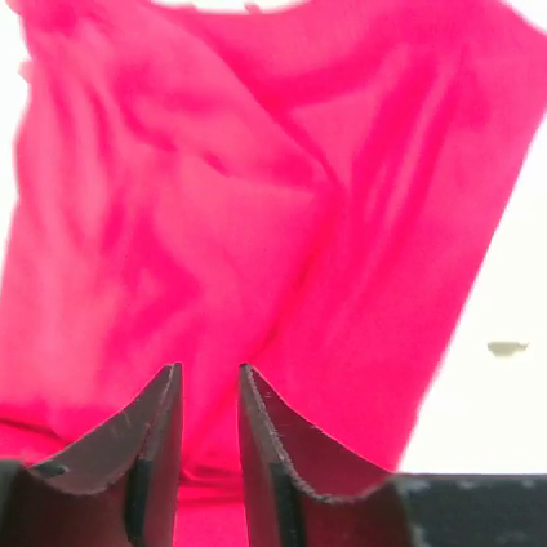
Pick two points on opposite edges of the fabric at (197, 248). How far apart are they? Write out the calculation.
Real size ~ 23.1 cm
Endpoints: (16, 166), (439, 359)
Size in the image = sqrt((439 - 16)**2 + (359 - 166)**2) = 465 px
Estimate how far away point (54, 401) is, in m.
0.27
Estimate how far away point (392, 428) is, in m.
0.22
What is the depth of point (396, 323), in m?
0.22
